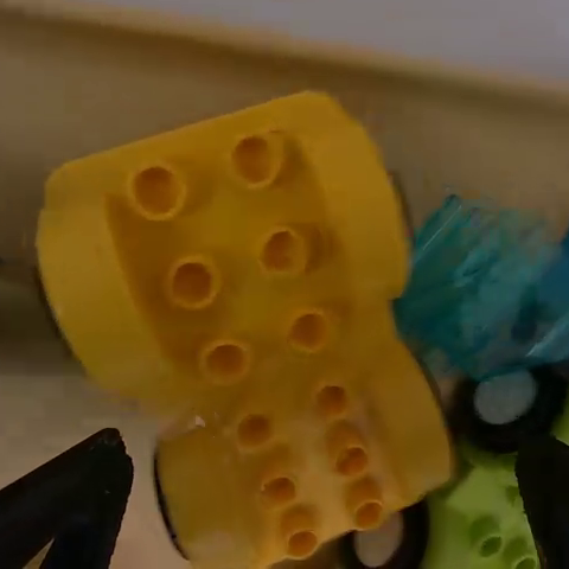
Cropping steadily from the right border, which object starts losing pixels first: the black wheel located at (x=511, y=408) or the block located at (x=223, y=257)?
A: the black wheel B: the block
A
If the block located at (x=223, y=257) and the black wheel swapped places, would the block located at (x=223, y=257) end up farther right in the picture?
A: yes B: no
A
